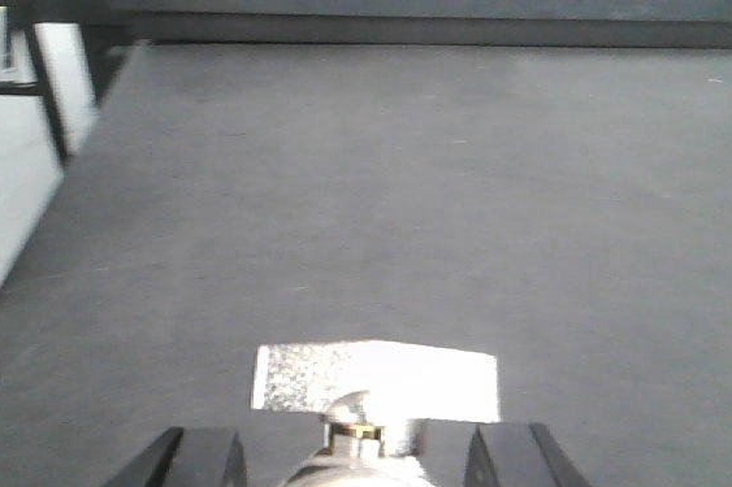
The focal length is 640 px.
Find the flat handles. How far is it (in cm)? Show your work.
Position in the image: (373, 379)
Endpoints: (254, 383), (497, 383)
Size in the image = 497 − 254 = 243 px
Physical size ≈ 5.0 cm
Distance = focal length × physical size / size in the image = 640 × 5.0 / 243 = 13.2 cm
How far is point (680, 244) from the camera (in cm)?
58.7
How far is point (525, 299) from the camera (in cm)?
52.8
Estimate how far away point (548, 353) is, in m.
0.479
